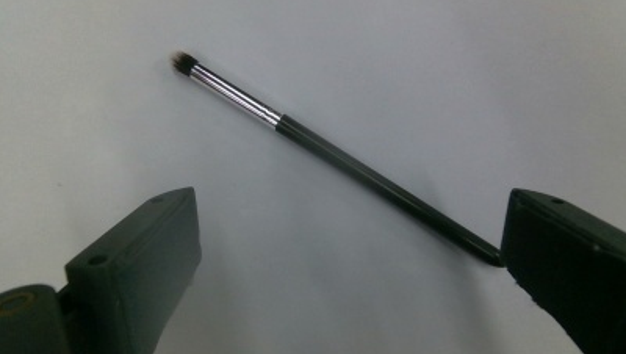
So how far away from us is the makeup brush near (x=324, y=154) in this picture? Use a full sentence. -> Looking through the camera, the makeup brush near (x=324, y=154) is about 13.2cm away.
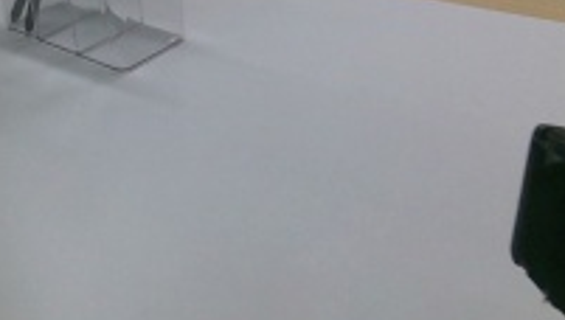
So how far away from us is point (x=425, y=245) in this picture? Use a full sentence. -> Looking through the camera, point (x=425, y=245) is about 24.5cm away.
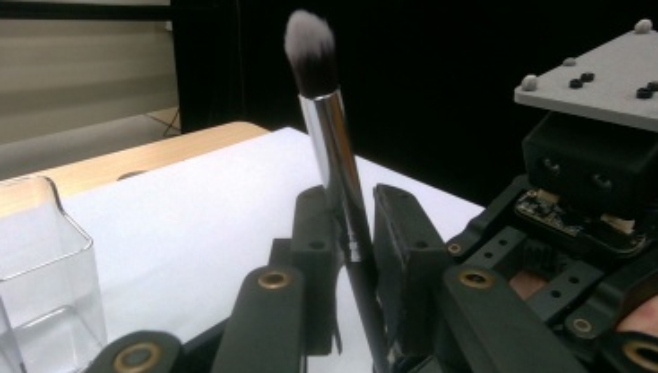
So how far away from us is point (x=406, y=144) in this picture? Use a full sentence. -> Looking through the camera, point (x=406, y=144) is about 106.3cm away.
